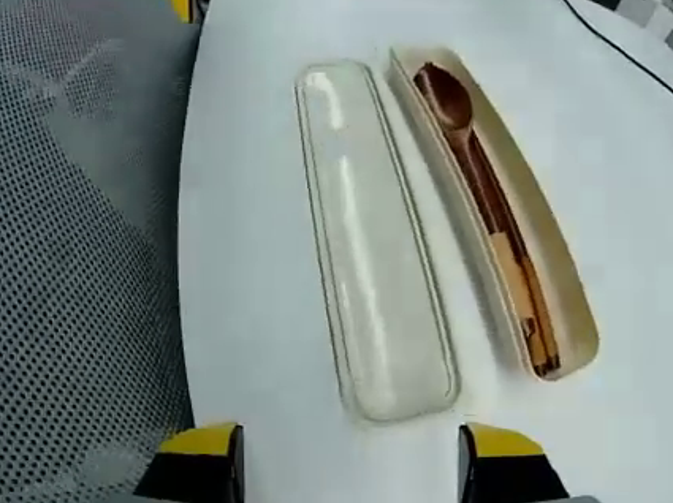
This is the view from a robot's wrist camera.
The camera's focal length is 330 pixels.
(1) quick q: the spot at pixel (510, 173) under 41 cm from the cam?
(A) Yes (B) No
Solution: A
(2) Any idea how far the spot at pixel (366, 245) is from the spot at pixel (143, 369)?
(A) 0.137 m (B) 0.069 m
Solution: A
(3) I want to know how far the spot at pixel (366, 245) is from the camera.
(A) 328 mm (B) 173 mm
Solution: B
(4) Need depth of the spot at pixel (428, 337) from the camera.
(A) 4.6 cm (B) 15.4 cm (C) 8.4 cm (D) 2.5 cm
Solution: B
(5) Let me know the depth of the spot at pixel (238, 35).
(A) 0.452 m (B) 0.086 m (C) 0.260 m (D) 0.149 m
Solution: C
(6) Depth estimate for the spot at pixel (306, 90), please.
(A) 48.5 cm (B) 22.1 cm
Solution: B
